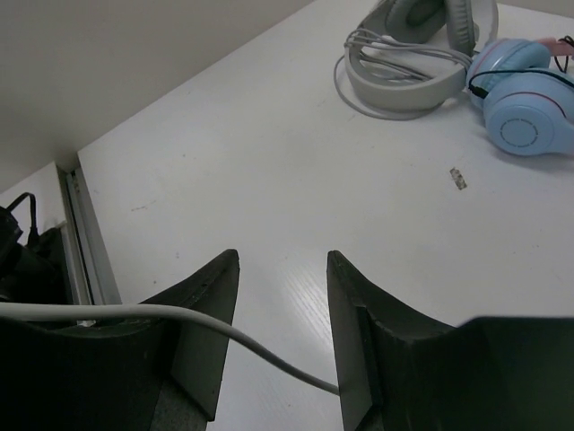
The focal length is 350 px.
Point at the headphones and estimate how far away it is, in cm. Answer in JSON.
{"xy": [525, 99], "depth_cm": 32.0}
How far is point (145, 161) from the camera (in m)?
0.575
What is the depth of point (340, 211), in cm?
39.7
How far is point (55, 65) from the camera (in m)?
0.573
